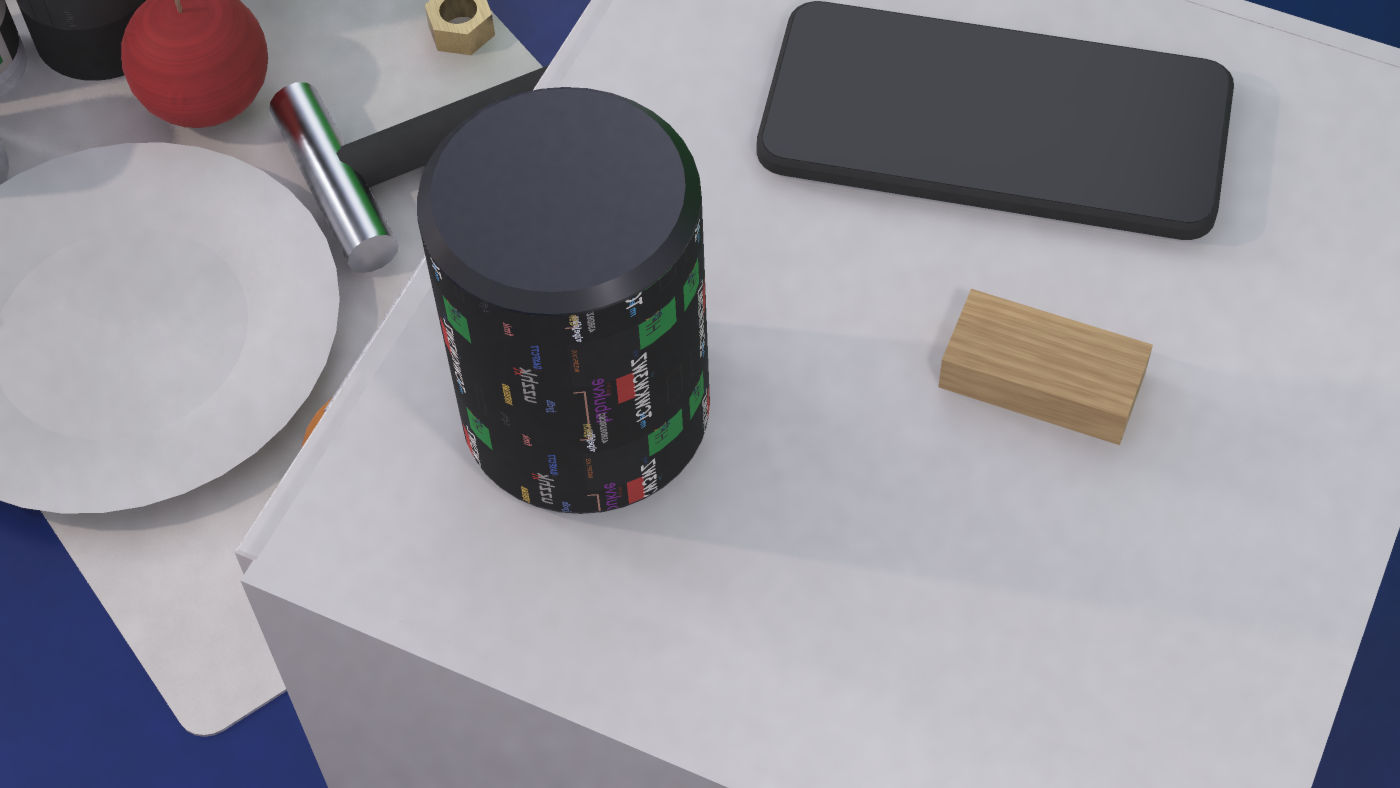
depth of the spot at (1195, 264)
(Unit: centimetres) around 69.5 cm
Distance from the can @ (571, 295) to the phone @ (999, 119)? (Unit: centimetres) around 21.1 cm
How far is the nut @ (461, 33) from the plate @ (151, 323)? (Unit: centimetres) around 22.6 cm
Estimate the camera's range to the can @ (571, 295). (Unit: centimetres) around 56.2 cm
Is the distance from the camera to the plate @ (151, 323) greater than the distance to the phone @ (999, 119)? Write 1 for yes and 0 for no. 1
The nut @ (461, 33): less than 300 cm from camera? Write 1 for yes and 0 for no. 1
